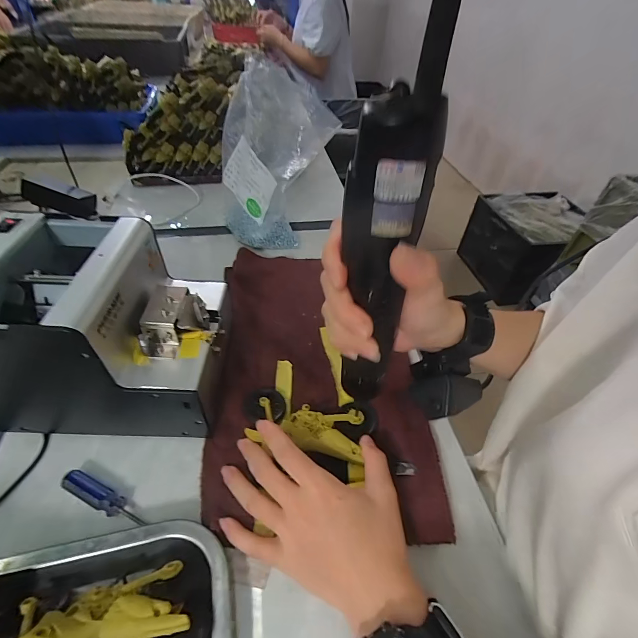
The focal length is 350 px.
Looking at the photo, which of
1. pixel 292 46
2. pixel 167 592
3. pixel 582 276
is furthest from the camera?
pixel 292 46

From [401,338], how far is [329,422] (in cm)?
10.9

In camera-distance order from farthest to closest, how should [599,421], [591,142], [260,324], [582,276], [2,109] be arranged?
[591,142], [2,109], [260,324], [582,276], [599,421]

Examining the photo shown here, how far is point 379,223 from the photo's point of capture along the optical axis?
0.169m

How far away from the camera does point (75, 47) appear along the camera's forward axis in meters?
0.968

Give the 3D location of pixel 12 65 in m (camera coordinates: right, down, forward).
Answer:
(-0.560, -0.463, 0.639)

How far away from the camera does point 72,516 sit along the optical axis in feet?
0.874

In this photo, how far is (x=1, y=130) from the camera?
2.116 feet

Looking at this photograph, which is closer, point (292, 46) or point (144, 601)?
point (144, 601)

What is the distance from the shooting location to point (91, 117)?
67.8 centimetres

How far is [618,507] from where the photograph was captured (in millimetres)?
156

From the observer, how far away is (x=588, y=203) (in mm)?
1584

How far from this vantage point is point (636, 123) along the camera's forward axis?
1484 millimetres

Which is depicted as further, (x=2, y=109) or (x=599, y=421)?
(x=2, y=109)

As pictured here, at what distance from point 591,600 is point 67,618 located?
275 millimetres

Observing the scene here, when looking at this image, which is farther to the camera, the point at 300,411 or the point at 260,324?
the point at 260,324

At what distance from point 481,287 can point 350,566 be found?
1.519 metres

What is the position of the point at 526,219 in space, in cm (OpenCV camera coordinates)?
(90.7, -43.6, 152.5)

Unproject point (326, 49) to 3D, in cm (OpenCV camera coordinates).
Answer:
(3.1, -106.1, 137.5)

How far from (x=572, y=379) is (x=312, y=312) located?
10.10 inches

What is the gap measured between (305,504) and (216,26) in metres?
1.838

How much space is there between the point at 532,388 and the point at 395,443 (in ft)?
0.398

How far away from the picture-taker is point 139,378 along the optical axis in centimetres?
26.8
